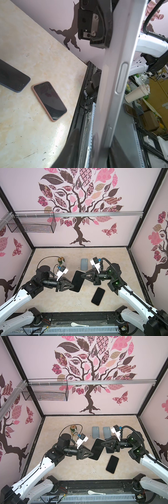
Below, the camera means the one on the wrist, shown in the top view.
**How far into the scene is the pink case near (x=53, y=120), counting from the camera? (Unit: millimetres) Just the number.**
352

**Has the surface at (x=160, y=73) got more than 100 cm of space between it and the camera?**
no

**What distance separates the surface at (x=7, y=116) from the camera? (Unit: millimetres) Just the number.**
288

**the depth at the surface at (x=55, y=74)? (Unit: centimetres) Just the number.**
48.0

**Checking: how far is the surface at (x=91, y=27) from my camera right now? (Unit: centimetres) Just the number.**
15.3

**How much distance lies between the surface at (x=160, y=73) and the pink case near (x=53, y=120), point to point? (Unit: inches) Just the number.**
33.4

